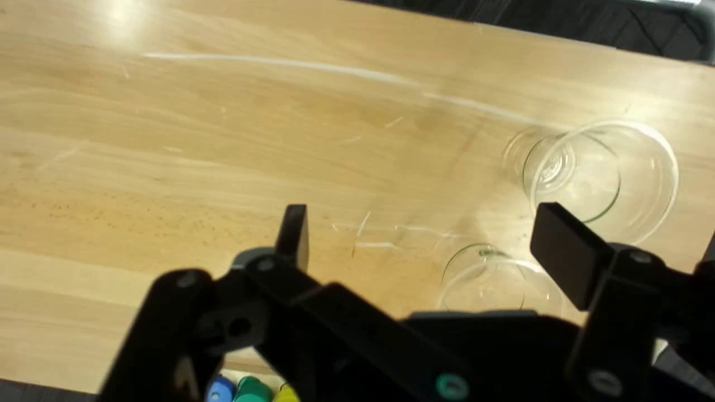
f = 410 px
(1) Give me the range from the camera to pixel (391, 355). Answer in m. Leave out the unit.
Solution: 0.072
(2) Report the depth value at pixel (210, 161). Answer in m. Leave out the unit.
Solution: 0.385
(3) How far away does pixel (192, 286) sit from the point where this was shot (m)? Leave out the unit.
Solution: 0.100
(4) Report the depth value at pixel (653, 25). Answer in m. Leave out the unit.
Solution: 1.013
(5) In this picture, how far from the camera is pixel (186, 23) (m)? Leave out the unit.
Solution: 0.347
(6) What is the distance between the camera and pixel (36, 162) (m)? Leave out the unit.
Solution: 0.387
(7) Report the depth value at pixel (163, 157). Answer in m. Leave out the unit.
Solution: 0.382
